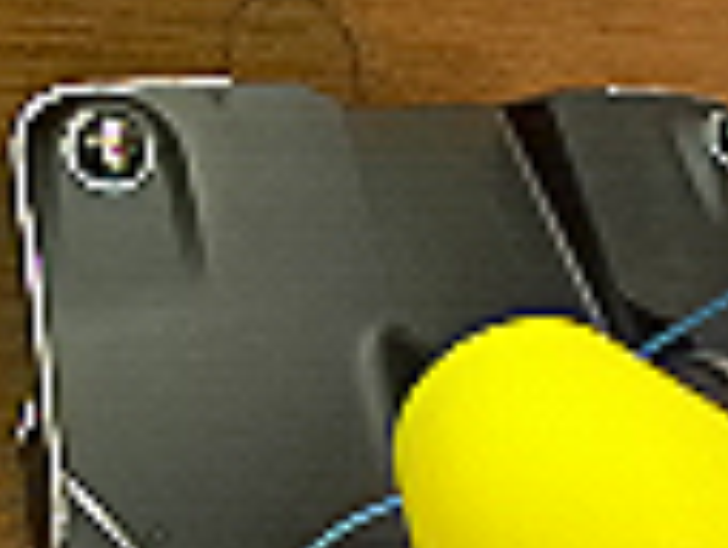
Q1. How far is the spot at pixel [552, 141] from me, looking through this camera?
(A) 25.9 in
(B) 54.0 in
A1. A

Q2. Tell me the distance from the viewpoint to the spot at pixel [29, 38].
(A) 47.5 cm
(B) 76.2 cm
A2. B

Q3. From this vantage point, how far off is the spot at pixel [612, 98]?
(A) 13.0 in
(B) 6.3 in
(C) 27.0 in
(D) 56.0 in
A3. C

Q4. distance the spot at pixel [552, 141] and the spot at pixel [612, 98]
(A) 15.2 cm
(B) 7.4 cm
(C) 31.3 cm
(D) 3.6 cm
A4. B

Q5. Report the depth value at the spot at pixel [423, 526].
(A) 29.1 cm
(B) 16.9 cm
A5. B

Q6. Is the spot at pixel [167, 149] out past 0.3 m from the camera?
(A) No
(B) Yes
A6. B

